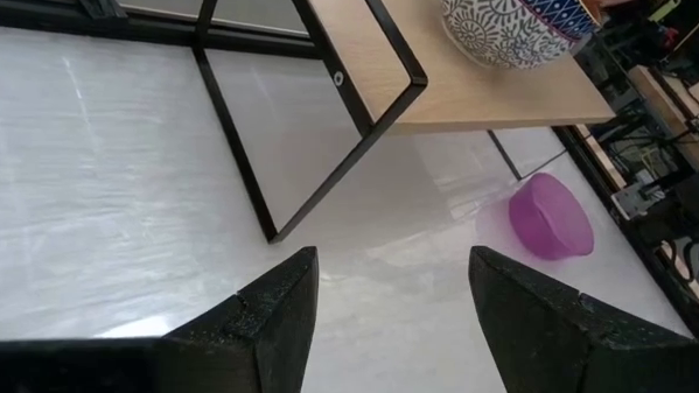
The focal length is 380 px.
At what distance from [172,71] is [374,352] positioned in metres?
0.29

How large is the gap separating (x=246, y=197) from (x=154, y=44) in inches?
6.22

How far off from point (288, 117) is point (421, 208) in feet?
0.56

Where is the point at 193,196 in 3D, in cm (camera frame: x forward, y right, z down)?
(27.9, -11.4, 0.0)

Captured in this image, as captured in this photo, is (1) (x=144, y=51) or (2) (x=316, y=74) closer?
(1) (x=144, y=51)

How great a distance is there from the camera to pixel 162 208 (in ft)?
0.86

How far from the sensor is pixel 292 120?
1.209 feet

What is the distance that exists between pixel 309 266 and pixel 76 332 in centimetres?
18.6

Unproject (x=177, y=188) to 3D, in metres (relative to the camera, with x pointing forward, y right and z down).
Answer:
(0.276, -0.124, -0.006)

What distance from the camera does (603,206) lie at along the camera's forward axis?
2.286 ft

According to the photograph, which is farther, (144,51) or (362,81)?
(144,51)

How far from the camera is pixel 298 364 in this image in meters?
0.08

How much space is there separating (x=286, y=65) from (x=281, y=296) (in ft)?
1.22

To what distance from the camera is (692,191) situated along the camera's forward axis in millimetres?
604

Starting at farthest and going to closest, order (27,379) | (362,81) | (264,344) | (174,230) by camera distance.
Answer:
(174,230), (362,81), (264,344), (27,379)

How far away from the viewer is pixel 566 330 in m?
0.06

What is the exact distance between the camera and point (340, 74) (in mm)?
199

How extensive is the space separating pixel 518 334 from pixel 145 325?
0.22 m

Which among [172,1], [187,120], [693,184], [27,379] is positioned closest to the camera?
[27,379]

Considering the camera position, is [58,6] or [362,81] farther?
[58,6]

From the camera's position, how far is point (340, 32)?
0.21 m

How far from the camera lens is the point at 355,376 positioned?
27.8 cm

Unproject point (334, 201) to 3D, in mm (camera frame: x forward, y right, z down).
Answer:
(353, -14, 4)
